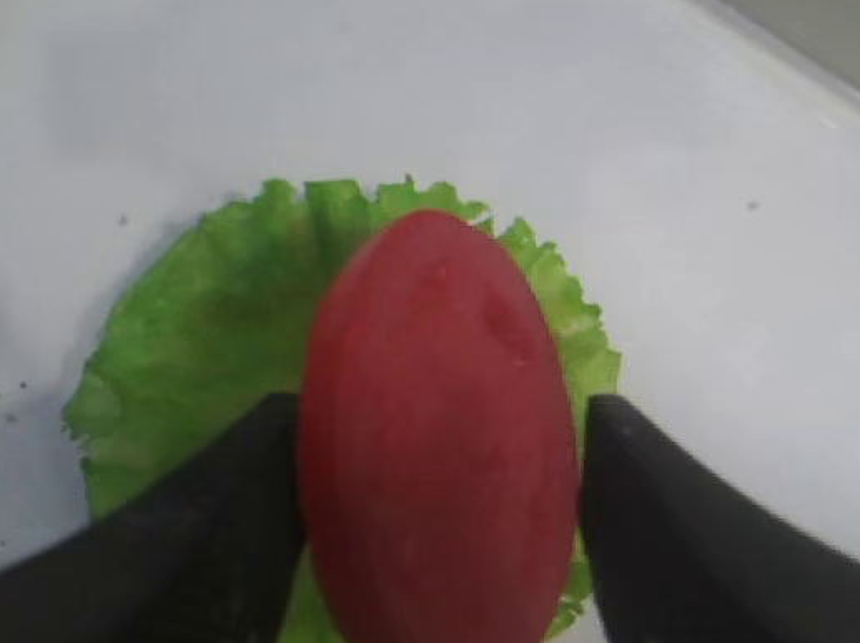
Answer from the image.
[INFO] vertical error from the tool axis to the tomato slice @ (438, 447), wrist view (millimeters; positive means down): -5
[INFO] the tomato slice @ (438, 447) z-depth (millimeters): 114
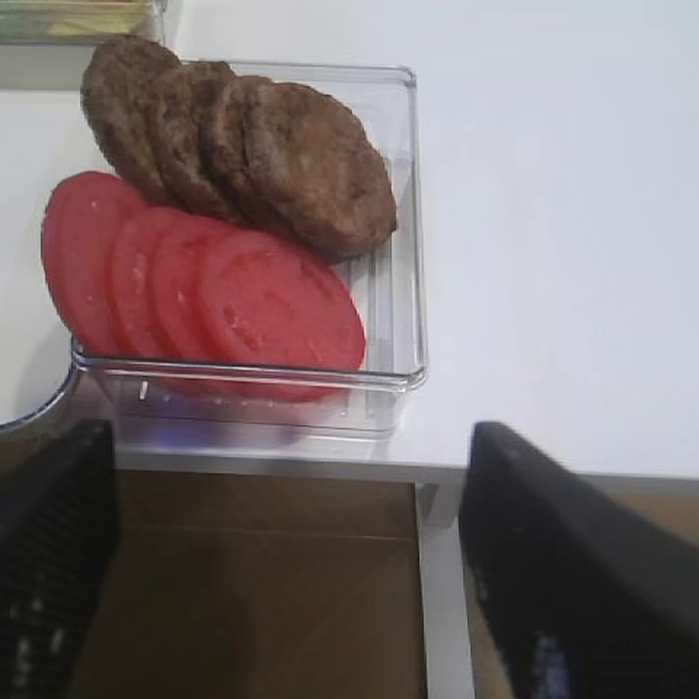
[INFO] vertical error from the tool axis to the brown patties @ (252, 144), wrist view (millimeters; positive means down): -29
[INFO] the brown patties @ (252, 144) z-depth (millimeters): 305
